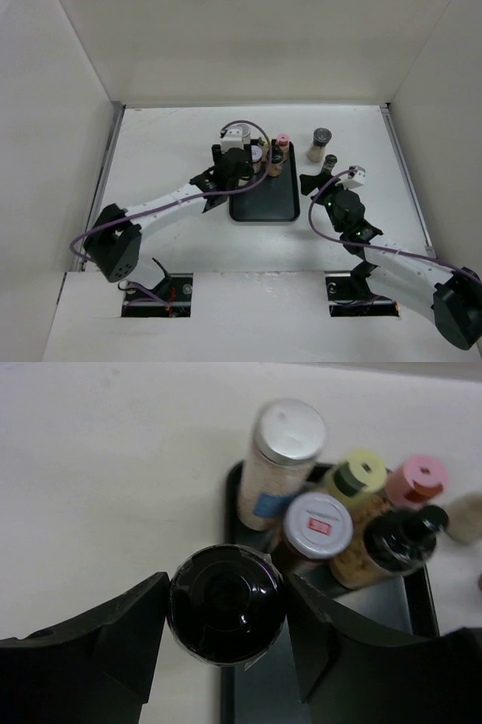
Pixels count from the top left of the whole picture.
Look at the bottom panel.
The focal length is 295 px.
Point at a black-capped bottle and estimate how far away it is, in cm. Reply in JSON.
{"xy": [226, 607], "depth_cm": 12.7}
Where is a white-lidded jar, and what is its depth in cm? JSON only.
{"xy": [316, 524], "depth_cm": 26.5}
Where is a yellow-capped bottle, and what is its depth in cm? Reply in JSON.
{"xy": [360, 475], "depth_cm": 27.2}
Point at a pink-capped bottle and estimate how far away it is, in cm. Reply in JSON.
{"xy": [418, 479], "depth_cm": 27.9}
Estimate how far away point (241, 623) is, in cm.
12.7
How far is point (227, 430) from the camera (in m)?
0.40
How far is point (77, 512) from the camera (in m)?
0.34
